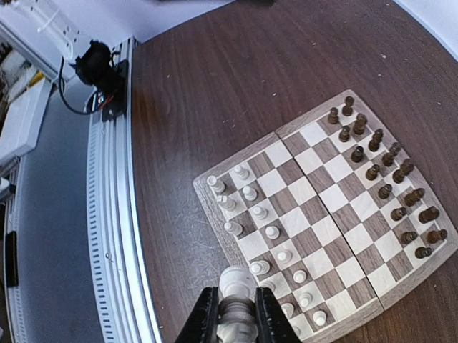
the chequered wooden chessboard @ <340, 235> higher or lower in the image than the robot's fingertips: higher
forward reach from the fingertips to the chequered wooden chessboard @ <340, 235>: 154 millimetres
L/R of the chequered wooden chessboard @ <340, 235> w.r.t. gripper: right
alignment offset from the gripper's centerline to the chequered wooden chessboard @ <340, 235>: right: 131 millimetres / down: 96 millimetres
